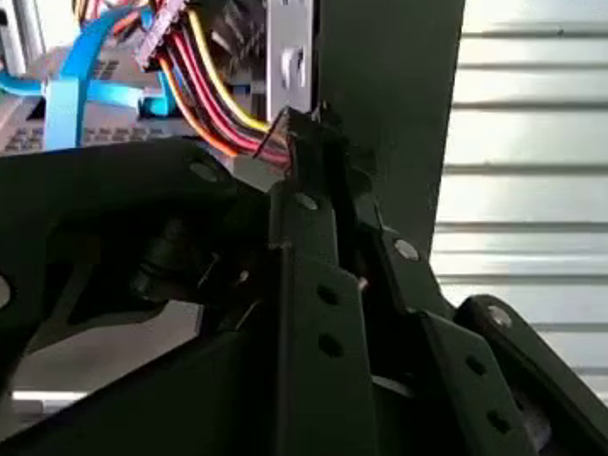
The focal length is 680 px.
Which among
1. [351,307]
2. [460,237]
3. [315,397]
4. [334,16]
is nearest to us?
[315,397]

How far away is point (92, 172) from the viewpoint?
0.316 ft

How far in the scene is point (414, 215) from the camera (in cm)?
19.8

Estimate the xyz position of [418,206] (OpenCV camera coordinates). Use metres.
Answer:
(0.033, -0.006, 0.197)

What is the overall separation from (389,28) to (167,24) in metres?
0.055

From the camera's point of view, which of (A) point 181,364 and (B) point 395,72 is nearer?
(A) point 181,364

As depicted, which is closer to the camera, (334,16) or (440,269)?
(334,16)

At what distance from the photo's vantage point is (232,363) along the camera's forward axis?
8.5 cm

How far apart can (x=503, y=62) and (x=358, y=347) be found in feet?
1.004

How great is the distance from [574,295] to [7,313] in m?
0.433

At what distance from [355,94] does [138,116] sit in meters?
0.120

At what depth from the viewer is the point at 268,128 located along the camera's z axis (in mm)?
163

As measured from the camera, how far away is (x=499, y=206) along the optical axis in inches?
16.08

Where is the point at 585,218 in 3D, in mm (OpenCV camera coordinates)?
(169, -6, 415)

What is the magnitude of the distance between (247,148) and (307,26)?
0.037m

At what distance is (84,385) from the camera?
0.250 metres

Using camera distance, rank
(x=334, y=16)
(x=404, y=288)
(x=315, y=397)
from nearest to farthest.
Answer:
(x=315, y=397)
(x=404, y=288)
(x=334, y=16)

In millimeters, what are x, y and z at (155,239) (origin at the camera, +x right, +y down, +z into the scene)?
(-23, 2, 105)

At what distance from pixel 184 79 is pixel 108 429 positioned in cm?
10.8

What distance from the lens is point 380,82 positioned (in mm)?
176

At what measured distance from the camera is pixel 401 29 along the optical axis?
16.9 centimetres

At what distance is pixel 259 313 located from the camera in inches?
3.68

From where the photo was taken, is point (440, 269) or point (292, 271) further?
point (440, 269)
